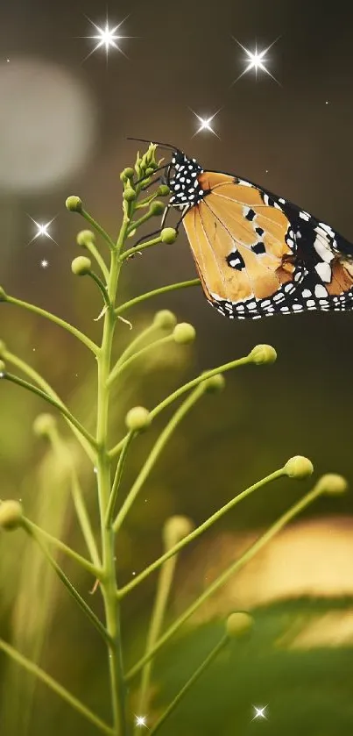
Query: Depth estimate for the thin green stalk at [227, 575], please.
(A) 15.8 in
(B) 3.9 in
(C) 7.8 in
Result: (C) 7.8 in
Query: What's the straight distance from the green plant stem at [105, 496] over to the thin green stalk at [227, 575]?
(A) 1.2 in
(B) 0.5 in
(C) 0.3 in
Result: (A) 1.2 in
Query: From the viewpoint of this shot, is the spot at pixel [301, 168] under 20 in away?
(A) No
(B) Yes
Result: (B) Yes
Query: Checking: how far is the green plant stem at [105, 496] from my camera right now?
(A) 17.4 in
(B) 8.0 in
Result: (B) 8.0 in
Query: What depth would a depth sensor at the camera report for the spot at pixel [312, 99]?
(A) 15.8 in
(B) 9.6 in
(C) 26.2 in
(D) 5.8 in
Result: (B) 9.6 in
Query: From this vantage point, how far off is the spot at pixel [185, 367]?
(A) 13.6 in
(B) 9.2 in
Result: (B) 9.2 in
